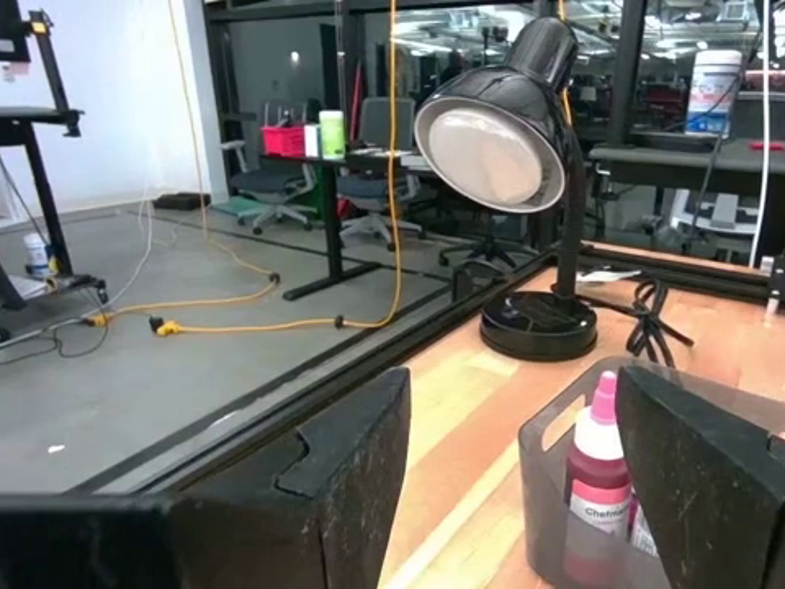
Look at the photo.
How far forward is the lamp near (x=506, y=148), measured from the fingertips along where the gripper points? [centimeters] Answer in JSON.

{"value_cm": 30.0}

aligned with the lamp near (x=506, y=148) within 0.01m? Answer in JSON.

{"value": false}

